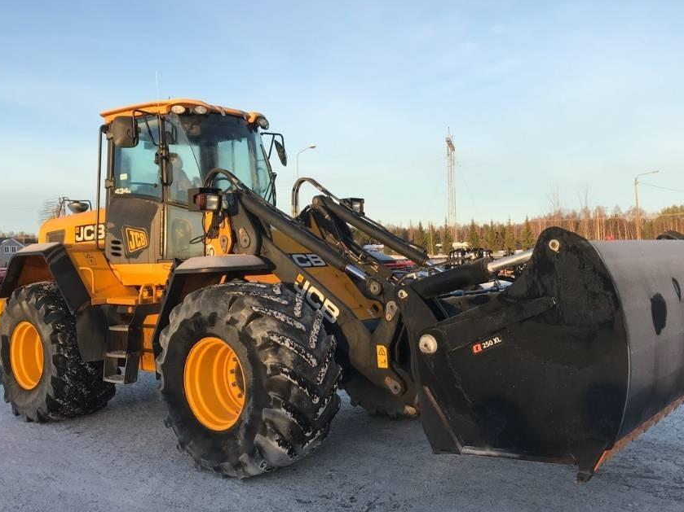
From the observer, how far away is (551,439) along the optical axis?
335 cm

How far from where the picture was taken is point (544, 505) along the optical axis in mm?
3718

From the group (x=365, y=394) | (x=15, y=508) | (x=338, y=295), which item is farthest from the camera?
(x=365, y=394)

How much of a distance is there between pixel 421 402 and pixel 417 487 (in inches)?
27.3

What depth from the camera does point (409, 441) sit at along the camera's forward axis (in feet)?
16.5

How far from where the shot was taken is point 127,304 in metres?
5.94

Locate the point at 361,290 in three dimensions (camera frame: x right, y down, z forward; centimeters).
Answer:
(14, 24, 455)

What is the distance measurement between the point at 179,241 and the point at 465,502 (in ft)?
10.5

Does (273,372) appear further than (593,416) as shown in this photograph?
Yes

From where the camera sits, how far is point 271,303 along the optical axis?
420cm

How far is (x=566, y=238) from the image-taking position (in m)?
3.32

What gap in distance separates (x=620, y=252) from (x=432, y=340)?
114 cm

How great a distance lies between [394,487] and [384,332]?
100 centimetres

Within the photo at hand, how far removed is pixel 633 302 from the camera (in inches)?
133

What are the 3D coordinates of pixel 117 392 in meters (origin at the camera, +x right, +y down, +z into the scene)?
(-2.54, 1.55, 7.22)

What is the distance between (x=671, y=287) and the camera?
388 cm

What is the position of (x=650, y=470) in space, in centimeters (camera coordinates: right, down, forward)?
(203, 142, 426)

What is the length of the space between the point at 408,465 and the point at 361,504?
740 millimetres

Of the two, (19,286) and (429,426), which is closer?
(429,426)

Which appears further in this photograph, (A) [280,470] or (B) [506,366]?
(A) [280,470]

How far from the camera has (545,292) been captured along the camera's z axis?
11.0ft

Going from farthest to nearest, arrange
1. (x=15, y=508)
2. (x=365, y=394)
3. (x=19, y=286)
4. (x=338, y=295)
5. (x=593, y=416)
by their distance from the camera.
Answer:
1. (x=19, y=286)
2. (x=365, y=394)
3. (x=338, y=295)
4. (x=15, y=508)
5. (x=593, y=416)

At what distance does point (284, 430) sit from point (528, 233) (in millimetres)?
44010
